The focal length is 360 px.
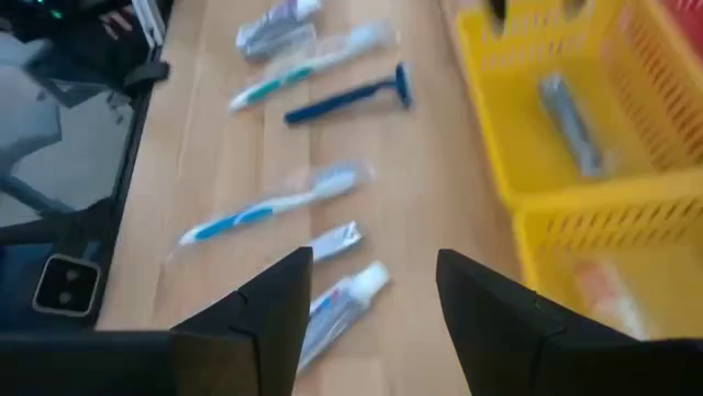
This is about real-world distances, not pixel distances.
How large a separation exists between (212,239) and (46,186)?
0.23 m

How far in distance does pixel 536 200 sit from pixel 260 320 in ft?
0.54

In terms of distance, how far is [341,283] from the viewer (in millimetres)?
234

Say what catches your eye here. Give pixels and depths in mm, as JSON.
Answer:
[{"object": "toothpaste tube", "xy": [343, 303], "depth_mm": 226}]

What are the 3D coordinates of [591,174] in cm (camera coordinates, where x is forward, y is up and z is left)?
(22.9, 1.7, -15.7)

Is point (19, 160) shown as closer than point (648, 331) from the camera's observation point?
No

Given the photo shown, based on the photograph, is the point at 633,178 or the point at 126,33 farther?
the point at 126,33

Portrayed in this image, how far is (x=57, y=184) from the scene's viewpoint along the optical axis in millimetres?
376

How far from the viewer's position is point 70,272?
0.29m

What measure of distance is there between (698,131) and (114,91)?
0.54 m

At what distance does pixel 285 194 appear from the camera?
0.30 meters

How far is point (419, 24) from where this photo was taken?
1.105ft

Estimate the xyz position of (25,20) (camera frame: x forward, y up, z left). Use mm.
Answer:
(527, 267, 481)

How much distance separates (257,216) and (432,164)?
0.473ft

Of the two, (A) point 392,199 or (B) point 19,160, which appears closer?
(A) point 392,199

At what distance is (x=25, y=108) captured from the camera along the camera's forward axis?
466 mm

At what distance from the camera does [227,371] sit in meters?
0.05

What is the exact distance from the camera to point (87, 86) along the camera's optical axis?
1.480 ft
